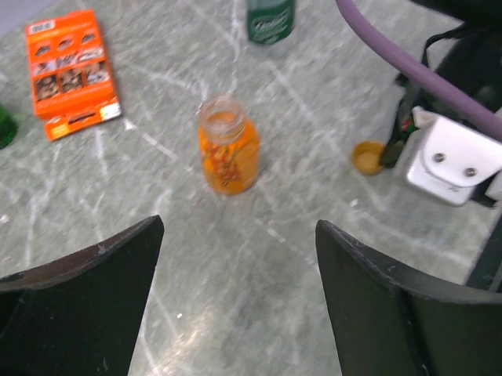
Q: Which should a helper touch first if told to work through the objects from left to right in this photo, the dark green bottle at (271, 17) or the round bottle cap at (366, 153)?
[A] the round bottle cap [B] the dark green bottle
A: [B] the dark green bottle
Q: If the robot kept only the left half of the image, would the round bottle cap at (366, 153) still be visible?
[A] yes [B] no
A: [B] no
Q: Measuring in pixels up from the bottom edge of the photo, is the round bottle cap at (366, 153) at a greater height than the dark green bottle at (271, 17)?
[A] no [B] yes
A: [A] no
